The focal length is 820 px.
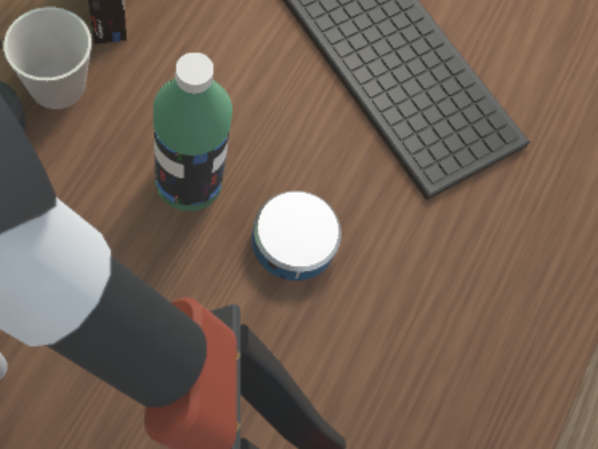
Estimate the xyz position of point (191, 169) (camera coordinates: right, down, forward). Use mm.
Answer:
(-97, -50, 735)

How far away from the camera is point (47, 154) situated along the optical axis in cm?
82.3

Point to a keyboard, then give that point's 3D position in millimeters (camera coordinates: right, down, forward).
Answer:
(388,52), at (95, -187, 911)

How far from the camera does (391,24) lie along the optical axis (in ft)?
3.033

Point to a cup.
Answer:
(50, 55)

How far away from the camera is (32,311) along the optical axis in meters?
0.257

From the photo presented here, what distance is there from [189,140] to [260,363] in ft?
1.123

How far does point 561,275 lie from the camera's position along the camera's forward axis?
33.67 inches

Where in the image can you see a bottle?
[191, 135]

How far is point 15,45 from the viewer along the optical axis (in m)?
0.801

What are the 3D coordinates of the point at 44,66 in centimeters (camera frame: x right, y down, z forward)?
(-27.4, -17.1, 85.8)

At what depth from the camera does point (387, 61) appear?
35.63 inches

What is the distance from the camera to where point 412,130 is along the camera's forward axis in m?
0.879

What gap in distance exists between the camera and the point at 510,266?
85.1 centimetres
